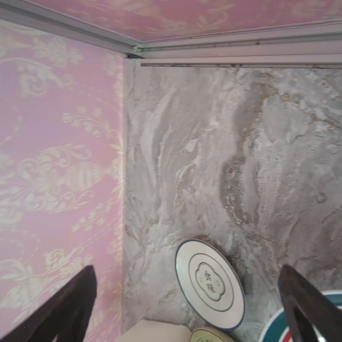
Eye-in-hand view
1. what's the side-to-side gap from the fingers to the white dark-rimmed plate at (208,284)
From here, 5 cm right.
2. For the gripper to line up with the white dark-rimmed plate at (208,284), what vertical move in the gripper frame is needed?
31 cm down relative to the gripper axis.
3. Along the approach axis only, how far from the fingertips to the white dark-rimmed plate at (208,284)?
Looks like 20 cm.
